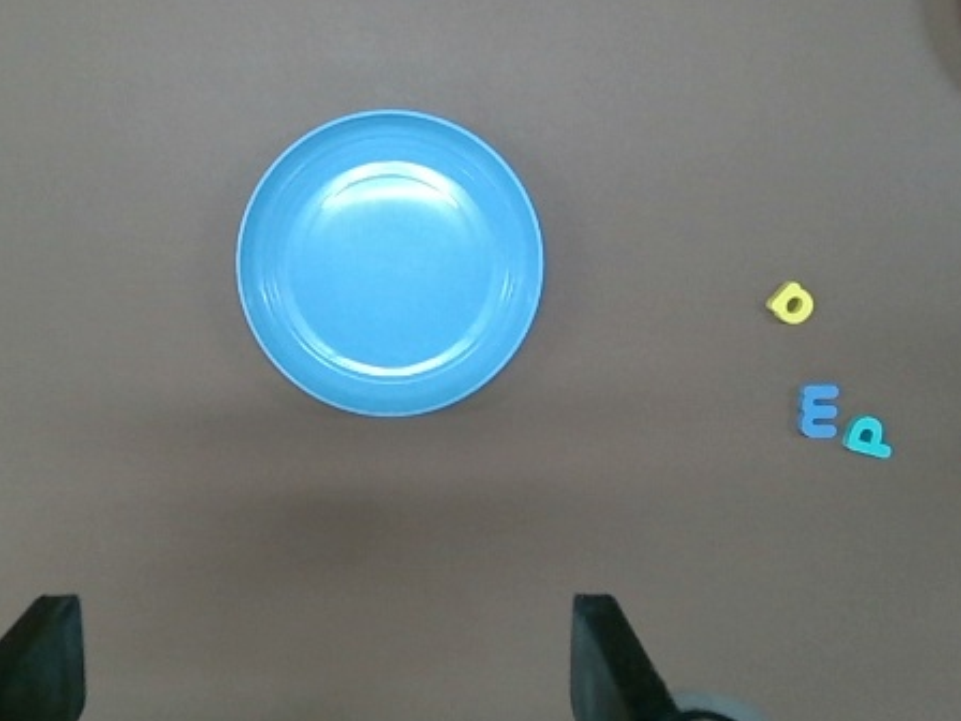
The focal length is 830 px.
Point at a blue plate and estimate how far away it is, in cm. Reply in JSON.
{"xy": [389, 267], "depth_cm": 55.6}
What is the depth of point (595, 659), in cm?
13.3
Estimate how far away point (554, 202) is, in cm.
55.7
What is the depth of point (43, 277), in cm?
56.3
